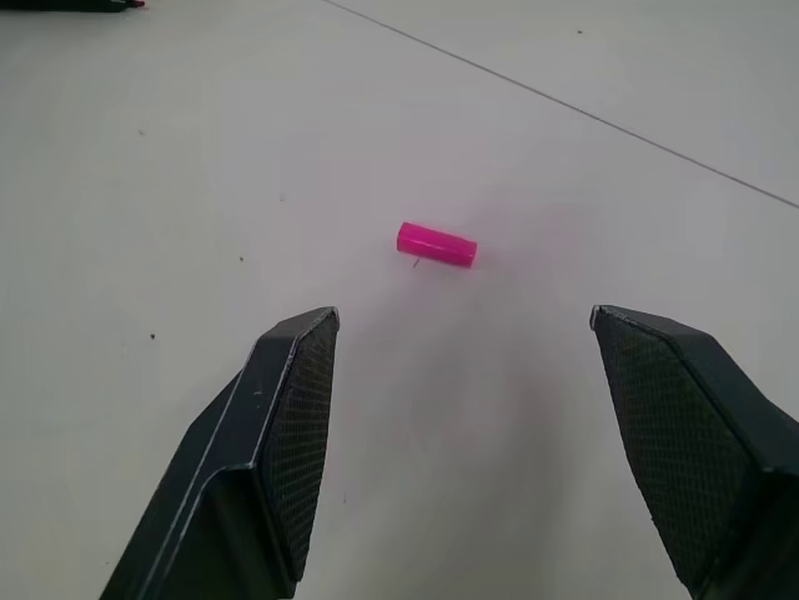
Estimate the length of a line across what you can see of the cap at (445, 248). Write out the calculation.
Physical span ≈ 2.8 cm
Opposite edges: (397, 234), (474, 257)
Span in pixels = √((474 - 397)² + (257 - 234)²) = 80 px
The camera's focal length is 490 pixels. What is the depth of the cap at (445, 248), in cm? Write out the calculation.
Depth = focal length · physical span / span in pixels = 490 · 2.8 / 80 = 17.1 cm
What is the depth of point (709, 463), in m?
0.063
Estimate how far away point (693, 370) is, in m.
0.068
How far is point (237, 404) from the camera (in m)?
0.065
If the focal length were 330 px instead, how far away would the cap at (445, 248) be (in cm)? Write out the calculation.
Depth = focal length · physical span / span in pixels = 330 · 2.8 / 80 = 11.5 cm
